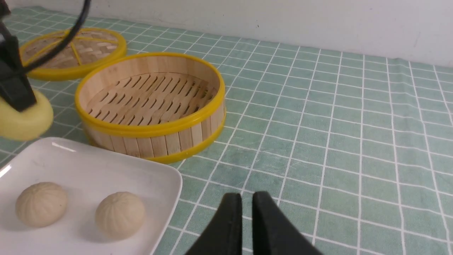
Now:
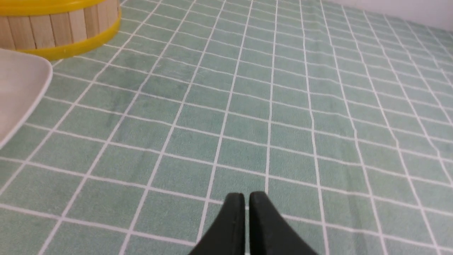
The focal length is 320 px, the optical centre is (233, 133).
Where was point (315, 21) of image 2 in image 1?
[403, 92]
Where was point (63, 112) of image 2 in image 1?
[189, 212]
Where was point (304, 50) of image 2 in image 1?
[392, 129]
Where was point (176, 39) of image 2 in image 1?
[271, 130]
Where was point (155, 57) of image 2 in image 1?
[254, 151]
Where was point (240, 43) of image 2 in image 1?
[328, 127]
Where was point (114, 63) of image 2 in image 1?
[223, 160]
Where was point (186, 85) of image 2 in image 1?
[281, 179]
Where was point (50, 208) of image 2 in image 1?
out of view
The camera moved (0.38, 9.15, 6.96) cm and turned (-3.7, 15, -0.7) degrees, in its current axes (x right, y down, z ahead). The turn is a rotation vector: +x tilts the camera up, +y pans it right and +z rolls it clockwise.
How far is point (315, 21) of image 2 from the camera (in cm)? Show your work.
Match in image 1: (403, 92)
Lens distortion: small
Corrected for the turn = (403, 92) rotated by (3.7, -15, 0.7) degrees = (308, 77)
Parallax in y = 77 - 21 = 56 px
Pixels from centre = 77 - 133 = -56 px
Depth = (focal length * move down - pixels from centre * move ahead) / parallax = (320 * 9.15 - (-56) * 6.96) / 56 = (2928 - (-389.76)) / 56 = 3317.76 / 56 = 59.2 cm
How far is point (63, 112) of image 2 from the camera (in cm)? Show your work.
Match in image 1: (189, 212)
Lens distortion: small
Corrected for the turn = (189, 212) rotated by (3.7, -15, 0.7) degrees = (99, 194)
Parallax in y = 194 - 112 = 82 px
Pixels from centre = 194 - 133 = 61 px
Depth = (focal length * move down - pixels from centre * move ahead) / parallax = (320 * 9.15 - 61 * 6.96) / 82 = (2928 - 424.56) / 82 = 2503.44 / 82 = 30.5 cm
